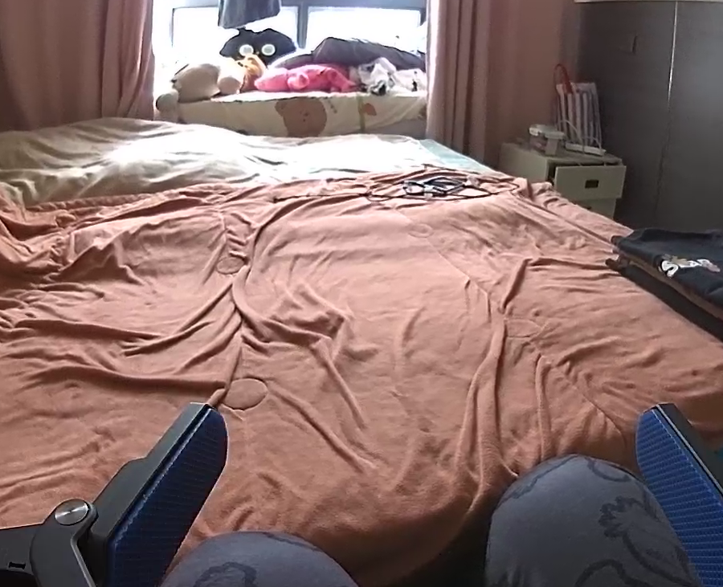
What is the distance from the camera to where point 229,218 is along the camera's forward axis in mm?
996

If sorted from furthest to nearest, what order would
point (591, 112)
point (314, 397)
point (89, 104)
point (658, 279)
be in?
point (591, 112)
point (89, 104)
point (658, 279)
point (314, 397)

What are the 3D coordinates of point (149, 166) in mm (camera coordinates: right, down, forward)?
(-577, -326, 1211)

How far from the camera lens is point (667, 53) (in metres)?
1.483

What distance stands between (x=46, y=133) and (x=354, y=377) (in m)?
1.431

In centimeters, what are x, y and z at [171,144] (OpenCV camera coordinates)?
(-57.3, -42.6, 134.5)

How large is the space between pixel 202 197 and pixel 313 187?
11.04 inches

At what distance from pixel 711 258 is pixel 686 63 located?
4.127 feet

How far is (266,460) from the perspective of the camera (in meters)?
0.435

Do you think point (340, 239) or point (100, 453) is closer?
point (100, 453)

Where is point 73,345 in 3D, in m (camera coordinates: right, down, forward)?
(-0.409, 0.078, 0.613)

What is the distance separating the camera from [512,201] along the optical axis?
1039 millimetres

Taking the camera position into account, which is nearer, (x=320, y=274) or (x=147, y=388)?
(x=147, y=388)

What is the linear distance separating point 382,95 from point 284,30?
0.725 meters

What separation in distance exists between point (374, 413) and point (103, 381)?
33.5 centimetres

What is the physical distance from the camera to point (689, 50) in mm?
1384

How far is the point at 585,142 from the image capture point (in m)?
1.891

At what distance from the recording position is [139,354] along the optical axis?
595mm

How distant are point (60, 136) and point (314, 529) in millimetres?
1515

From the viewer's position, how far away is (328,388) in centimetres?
53.3

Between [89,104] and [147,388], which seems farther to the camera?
[89,104]

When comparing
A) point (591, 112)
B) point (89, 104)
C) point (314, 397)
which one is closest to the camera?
point (314, 397)

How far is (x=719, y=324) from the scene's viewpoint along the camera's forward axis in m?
0.574
